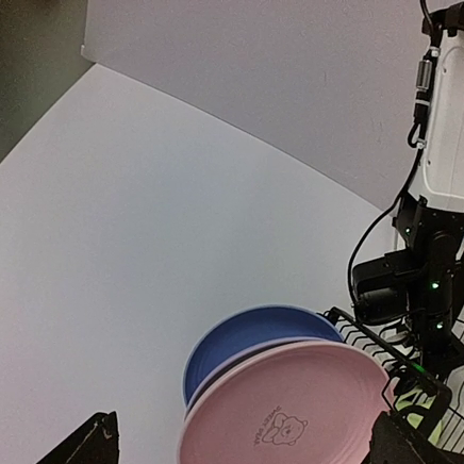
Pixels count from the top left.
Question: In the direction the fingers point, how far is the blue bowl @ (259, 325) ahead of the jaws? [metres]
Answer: 0.246

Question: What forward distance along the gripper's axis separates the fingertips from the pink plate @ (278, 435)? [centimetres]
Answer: 13.4

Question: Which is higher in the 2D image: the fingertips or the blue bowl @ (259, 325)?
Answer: the blue bowl @ (259, 325)

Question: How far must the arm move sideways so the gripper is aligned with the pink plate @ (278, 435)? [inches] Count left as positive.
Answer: -1.1

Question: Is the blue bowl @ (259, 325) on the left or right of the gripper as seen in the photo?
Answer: right

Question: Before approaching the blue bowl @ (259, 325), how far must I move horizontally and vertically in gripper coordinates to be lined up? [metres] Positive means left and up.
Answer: [-0.014, -0.147]

